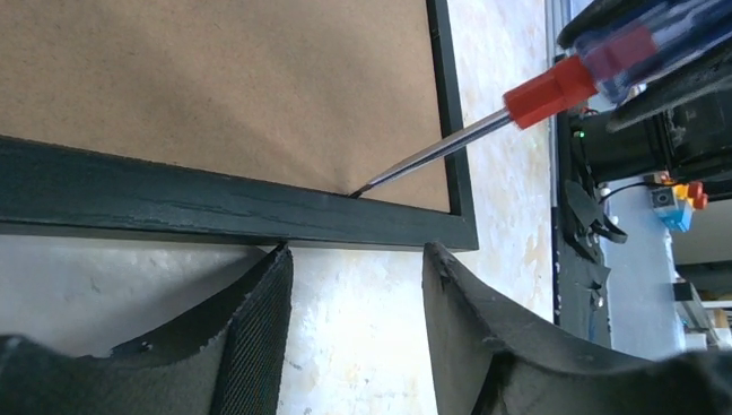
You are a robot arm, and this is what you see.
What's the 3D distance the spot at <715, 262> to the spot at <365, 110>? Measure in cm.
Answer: 519.6
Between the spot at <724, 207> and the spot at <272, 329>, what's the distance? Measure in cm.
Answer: 522.8
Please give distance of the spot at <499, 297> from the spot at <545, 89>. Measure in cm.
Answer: 5.9
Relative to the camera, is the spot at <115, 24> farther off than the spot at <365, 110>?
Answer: No.
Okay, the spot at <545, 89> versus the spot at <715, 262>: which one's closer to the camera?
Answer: spot at <545, 89>
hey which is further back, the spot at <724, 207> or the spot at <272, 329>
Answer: spot at <724, 207>
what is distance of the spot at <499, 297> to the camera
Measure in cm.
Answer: 10.1
